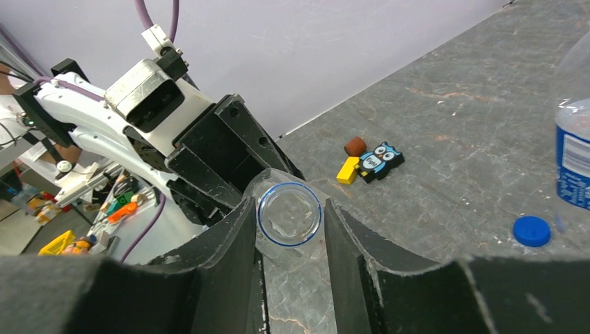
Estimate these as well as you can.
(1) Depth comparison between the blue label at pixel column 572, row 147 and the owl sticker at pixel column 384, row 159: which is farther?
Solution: The owl sticker.
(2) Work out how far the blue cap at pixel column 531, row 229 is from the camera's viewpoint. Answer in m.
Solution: 0.300m.
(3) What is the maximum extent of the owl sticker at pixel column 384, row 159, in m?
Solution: 0.069m.
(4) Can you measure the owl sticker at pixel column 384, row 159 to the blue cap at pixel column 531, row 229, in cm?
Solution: 20.8cm.
